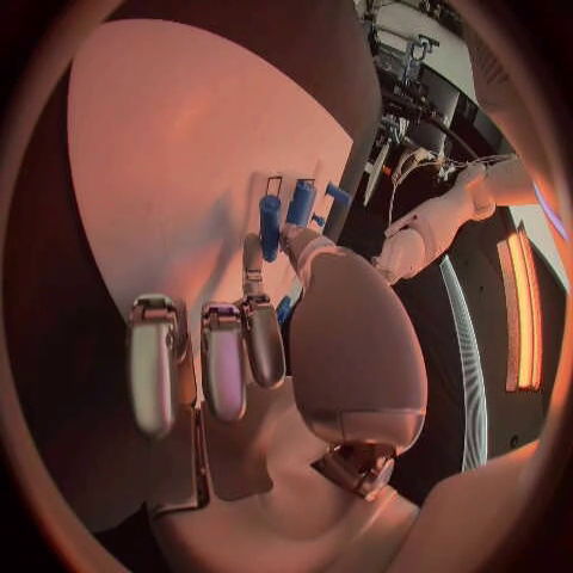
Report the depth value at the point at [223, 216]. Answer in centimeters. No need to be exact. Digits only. 11
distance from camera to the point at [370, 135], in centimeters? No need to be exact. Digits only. 37
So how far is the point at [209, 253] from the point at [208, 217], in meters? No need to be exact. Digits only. 0.02
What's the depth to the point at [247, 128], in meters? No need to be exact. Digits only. 0.08
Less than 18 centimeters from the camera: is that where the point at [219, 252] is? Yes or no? Yes
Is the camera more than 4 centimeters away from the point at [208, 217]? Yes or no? Yes
